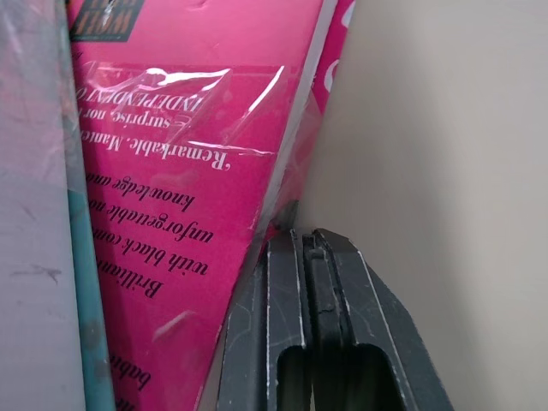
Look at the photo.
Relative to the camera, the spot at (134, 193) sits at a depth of 3.7 inches.
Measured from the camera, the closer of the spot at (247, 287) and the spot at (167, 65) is the spot at (247, 287).
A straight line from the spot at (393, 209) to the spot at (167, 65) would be 3.3 inches long.
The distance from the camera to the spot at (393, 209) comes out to 4.0 inches.
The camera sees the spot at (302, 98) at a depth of 3.7 inches.
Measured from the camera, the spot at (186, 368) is 3.1 inches away.
